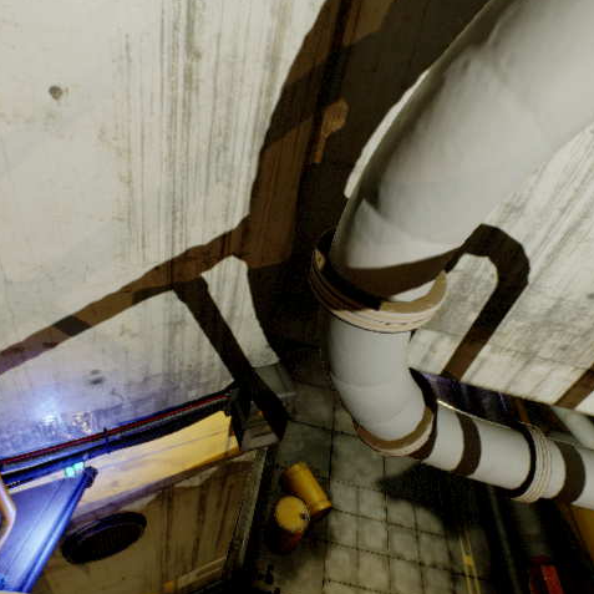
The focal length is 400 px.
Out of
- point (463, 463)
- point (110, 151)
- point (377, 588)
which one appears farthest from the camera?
point (377, 588)

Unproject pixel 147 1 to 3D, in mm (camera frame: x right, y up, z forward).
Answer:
(-629, 1238, 1680)

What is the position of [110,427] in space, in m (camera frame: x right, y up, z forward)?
(-1.54, -1.08, 3.25)

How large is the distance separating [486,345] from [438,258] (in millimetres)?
2010

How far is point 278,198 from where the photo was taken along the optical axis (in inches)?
103

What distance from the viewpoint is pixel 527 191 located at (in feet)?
8.19

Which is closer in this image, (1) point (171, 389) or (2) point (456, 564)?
(1) point (171, 389)

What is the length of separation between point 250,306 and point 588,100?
2.40 m

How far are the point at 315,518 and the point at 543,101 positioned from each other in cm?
979

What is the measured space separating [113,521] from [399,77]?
4.73 metres

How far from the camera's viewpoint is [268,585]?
8155 millimetres

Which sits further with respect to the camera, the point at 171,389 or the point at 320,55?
the point at 171,389

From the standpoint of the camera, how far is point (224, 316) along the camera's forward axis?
306 cm

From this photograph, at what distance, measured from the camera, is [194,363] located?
323cm

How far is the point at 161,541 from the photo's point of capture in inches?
200

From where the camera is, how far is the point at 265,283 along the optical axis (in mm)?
3039

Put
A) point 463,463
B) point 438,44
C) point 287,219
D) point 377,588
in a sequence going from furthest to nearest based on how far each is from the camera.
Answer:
point 377,588 > point 463,463 > point 287,219 > point 438,44

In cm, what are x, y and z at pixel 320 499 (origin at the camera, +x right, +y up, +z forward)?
(53, -462, 901)

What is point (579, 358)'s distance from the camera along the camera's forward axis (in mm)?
3188

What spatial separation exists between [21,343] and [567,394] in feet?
13.6

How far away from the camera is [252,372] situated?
142 inches

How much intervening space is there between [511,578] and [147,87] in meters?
11.8

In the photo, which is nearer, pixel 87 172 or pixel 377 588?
pixel 87 172
